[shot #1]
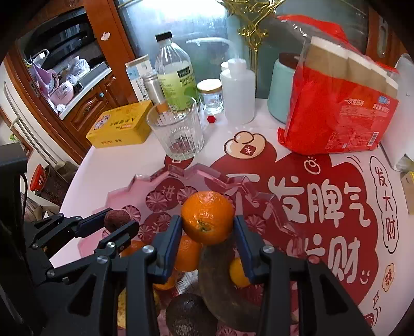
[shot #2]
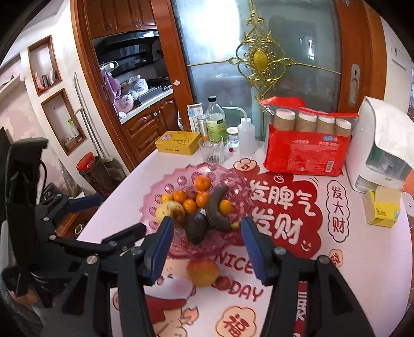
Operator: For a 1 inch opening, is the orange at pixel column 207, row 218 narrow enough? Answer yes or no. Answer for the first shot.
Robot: no
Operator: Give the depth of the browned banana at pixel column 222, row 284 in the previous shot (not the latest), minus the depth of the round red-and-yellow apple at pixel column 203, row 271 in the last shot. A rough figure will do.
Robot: -5 inches
